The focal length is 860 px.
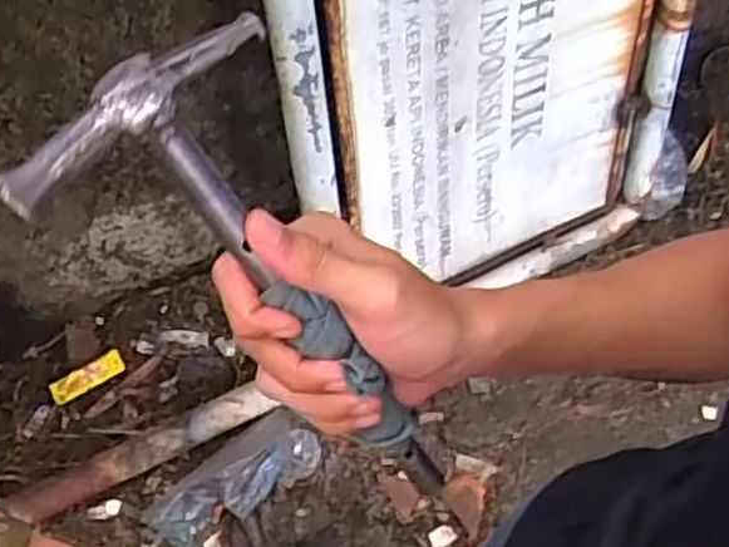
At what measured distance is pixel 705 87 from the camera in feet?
5.730

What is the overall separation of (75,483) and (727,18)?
1.500 meters

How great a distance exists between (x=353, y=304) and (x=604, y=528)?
9.68 inches

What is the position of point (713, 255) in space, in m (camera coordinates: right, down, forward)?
(0.191, -0.010, 0.476)

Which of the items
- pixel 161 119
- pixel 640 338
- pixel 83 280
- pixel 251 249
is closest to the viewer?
pixel 161 119

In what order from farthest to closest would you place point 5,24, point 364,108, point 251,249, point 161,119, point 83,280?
point 83,280 > point 364,108 > point 5,24 > point 251,249 > point 161,119

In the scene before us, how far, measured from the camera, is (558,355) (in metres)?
0.426

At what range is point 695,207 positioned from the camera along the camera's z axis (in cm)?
171.5

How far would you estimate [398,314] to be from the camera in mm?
337

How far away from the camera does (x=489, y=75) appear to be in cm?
122.5

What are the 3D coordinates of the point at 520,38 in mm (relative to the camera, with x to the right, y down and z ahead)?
(217, -329, 1205)

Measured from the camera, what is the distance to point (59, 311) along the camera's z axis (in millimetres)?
1385

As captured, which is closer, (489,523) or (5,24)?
(5,24)

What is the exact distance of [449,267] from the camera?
145.8 centimetres

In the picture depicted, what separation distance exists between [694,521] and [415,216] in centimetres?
100.8

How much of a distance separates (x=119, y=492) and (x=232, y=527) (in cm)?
18.8

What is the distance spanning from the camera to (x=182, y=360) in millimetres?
1437

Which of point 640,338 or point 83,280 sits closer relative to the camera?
point 640,338

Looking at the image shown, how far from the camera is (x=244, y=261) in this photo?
0.328m

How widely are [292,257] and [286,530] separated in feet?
3.641

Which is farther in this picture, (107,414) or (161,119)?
(107,414)

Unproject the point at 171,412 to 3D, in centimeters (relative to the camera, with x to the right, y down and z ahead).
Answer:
(-31.7, 22.8, 139.3)

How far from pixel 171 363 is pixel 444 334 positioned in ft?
3.732
